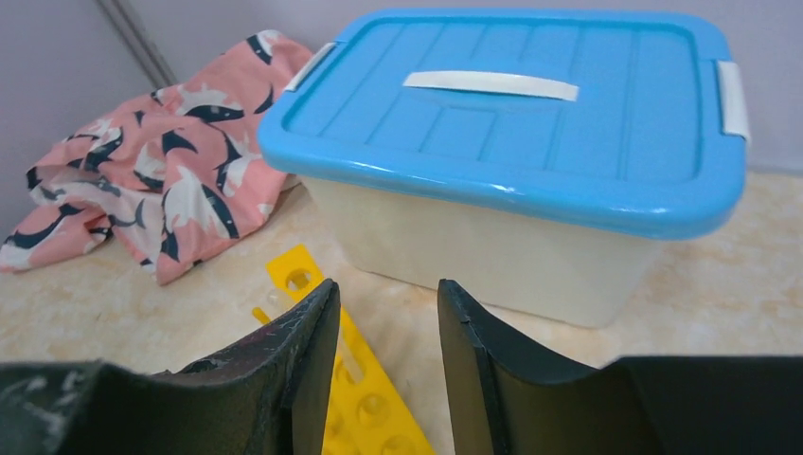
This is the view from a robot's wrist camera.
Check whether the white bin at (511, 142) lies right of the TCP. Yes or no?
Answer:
Yes.
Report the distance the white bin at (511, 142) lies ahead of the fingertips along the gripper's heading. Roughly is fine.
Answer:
Roughly 14 centimetres.
